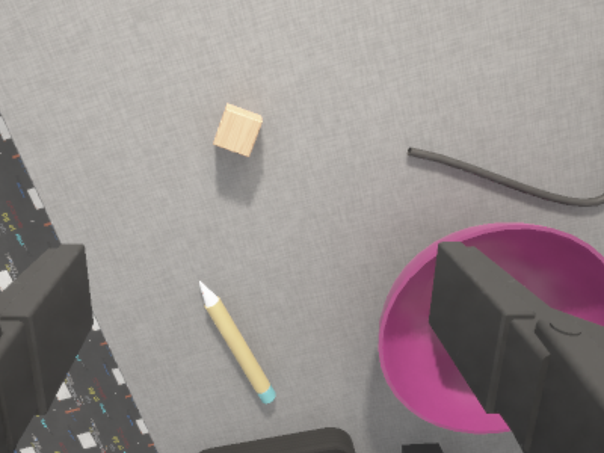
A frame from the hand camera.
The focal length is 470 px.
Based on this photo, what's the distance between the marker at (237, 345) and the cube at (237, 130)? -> about 18.9cm
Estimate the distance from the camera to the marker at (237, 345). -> about 40.9cm
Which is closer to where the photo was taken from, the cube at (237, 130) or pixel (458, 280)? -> pixel (458, 280)
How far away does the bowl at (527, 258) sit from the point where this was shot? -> about 40.9cm
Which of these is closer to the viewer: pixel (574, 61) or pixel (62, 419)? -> pixel (574, 61)
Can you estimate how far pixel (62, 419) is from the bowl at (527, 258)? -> about 162.1cm
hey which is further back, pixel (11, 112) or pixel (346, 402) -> pixel (346, 402)
